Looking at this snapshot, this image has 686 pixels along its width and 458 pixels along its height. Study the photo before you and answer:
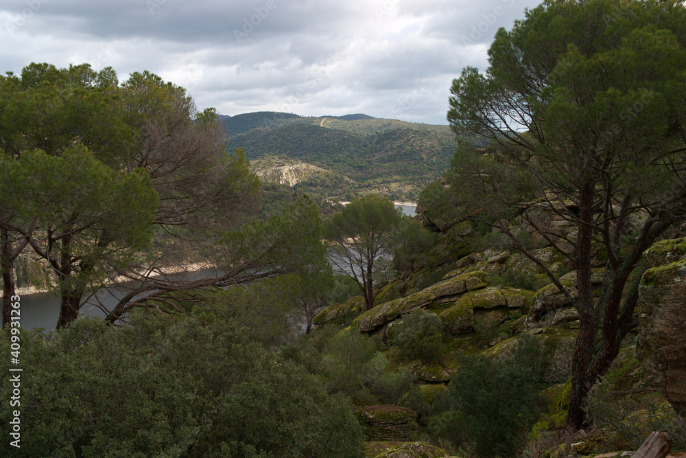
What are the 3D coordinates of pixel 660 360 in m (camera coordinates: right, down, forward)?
(2.90, 1.20, 3.43)

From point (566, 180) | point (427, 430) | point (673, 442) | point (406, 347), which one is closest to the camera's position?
point (673, 442)

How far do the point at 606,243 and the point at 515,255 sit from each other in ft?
36.4

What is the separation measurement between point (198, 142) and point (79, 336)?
17.7ft

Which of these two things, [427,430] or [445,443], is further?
[427,430]

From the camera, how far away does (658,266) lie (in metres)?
3.92

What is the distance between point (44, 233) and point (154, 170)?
2.55m

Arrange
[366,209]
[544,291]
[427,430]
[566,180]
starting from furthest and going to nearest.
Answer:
[366,209] > [544,291] > [427,430] > [566,180]

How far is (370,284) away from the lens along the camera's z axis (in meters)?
21.0

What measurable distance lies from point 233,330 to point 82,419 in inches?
70.6

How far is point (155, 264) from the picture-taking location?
8320 mm

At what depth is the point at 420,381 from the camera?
35.3 feet

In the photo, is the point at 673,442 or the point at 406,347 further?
the point at 406,347

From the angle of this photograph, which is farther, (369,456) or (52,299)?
(52,299)

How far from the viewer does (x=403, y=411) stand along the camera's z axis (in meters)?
7.58

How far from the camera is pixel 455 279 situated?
14.1 metres

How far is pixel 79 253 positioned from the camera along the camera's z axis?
6617 millimetres

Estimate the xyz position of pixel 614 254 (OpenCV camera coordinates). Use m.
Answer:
(3.94, 0.37, 5.46)

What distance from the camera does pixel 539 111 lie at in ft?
19.2

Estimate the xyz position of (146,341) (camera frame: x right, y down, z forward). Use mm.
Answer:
(-2633, 1507, 5043)

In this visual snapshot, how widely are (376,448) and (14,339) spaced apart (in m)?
5.02

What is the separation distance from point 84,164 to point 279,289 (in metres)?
4.29

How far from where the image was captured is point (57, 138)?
6.61 m
